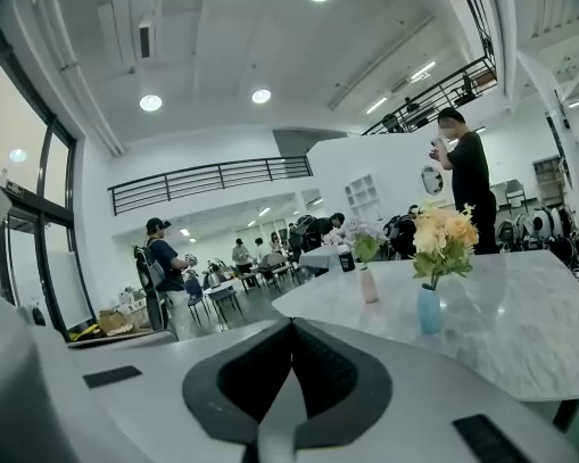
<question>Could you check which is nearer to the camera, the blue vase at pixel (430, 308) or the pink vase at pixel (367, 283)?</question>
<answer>the blue vase</answer>
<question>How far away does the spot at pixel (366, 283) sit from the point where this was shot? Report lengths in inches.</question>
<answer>22.4 in</answer>
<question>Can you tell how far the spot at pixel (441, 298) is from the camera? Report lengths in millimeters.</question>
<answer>401 mm</answer>
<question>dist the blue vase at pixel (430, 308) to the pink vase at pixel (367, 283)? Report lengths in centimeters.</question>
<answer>26.9 cm</answer>
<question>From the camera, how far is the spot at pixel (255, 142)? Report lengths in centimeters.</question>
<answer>534.8 cm</answer>
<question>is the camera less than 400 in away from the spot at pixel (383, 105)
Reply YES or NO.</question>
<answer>YES</answer>
